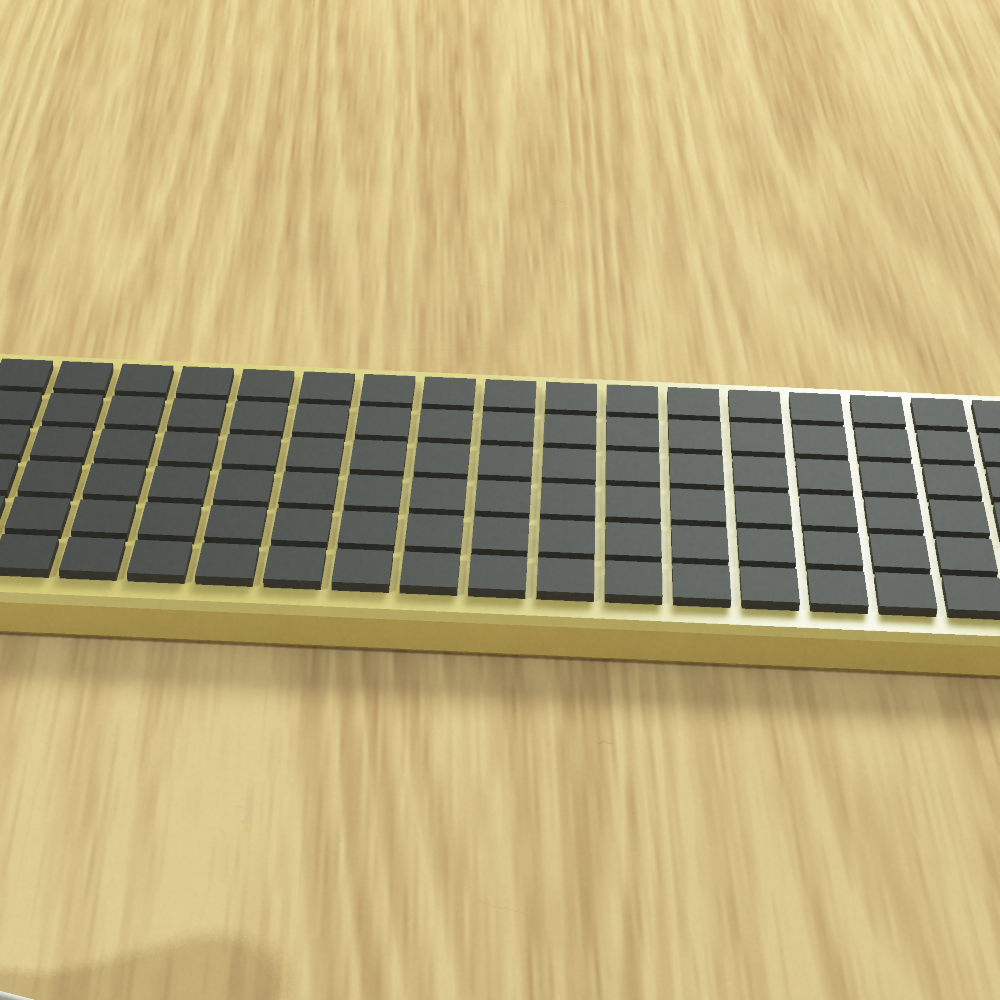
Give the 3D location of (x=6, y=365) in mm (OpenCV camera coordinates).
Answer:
(-154, -42, 804)

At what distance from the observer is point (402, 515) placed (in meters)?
0.747

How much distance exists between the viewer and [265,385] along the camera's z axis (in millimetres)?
798

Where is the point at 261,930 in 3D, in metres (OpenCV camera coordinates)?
(-0.058, 0.104, 0.623)

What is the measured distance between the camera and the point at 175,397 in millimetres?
797

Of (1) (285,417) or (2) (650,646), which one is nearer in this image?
(2) (650,646)

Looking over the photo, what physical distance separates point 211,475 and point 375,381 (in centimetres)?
6.9

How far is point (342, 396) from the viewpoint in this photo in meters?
0.794

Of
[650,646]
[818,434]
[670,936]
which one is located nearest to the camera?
[670,936]

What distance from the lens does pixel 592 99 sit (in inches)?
39.92

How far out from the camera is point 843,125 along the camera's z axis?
3.283ft

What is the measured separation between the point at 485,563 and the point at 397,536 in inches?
1.20

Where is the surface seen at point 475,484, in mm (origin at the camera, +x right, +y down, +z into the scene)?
(-7, -5, 761)

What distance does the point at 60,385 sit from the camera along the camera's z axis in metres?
0.795

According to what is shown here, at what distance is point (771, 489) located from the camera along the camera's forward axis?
75.9 centimetres

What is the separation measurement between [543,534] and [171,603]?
0.354 feet

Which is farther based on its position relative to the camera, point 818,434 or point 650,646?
point 818,434

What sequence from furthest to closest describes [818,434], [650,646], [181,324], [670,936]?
[181,324], [818,434], [650,646], [670,936]

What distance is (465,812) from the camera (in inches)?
26.03

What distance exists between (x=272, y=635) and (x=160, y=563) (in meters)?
0.038

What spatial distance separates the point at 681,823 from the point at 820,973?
6.1 centimetres

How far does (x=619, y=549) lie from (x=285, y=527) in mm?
96
